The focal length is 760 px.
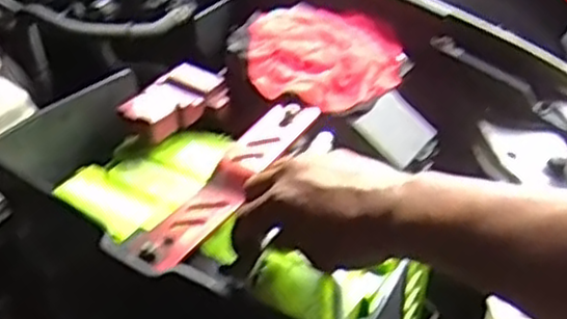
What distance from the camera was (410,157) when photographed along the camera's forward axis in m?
0.714

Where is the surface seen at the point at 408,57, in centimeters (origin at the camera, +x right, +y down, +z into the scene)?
(12.8, -10.4, 77.4)

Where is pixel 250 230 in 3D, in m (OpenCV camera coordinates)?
(-0.023, 0.051, 0.548)

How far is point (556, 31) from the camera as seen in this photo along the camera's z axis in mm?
2243

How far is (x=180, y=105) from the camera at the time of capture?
2.351 ft

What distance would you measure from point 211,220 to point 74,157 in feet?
0.603

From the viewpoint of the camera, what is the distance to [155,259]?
0.561m

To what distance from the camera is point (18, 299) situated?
0.876m

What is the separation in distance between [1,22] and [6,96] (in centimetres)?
21.8

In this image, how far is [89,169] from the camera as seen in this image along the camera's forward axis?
680 millimetres

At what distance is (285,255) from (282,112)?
154 millimetres

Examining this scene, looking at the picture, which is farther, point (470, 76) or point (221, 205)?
point (470, 76)

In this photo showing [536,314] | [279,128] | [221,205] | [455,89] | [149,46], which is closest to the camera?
[536,314]

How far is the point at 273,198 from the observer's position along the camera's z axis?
52.4cm

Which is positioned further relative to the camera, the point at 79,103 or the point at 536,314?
the point at 79,103

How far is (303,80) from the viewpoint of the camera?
71.1cm

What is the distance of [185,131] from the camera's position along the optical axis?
72.0 cm

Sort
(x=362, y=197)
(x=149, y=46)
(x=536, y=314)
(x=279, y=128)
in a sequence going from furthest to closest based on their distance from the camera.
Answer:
1. (x=149, y=46)
2. (x=279, y=128)
3. (x=362, y=197)
4. (x=536, y=314)

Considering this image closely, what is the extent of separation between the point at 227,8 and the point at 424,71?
0.239 m

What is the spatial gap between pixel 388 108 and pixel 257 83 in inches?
5.09

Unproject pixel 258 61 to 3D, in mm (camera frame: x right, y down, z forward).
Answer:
(-25, -96, 749)

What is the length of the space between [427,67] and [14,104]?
1.331 ft

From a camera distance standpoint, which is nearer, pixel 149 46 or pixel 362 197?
pixel 362 197
